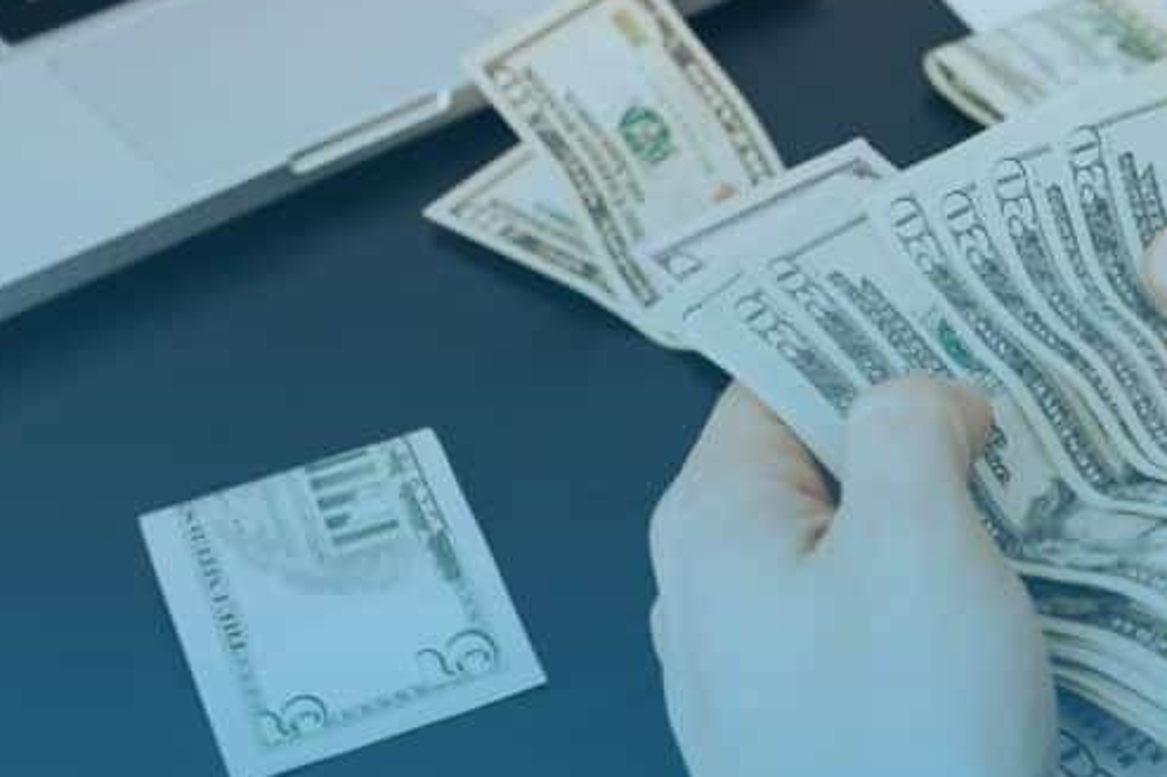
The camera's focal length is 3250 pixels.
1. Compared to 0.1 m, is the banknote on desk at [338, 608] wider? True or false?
False
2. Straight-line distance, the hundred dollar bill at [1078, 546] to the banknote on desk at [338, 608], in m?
About 0.142 m
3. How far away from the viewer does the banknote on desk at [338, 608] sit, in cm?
About 62.0 cm
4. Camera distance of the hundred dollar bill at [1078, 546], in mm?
About 624 mm
